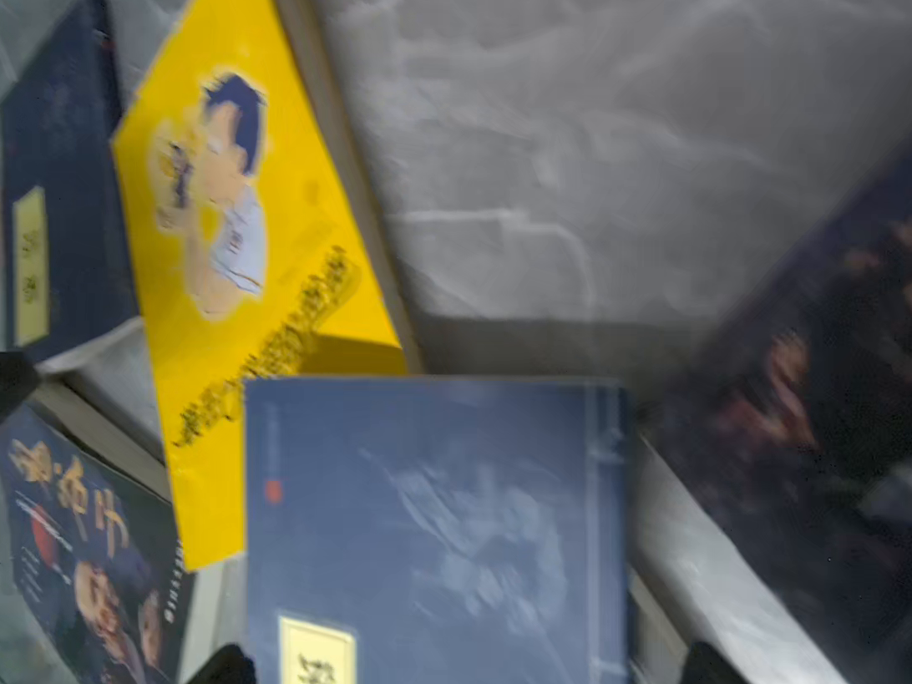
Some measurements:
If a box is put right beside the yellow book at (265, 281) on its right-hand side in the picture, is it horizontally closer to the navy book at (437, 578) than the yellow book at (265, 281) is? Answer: Yes
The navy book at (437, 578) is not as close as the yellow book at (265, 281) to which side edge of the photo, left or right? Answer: Left
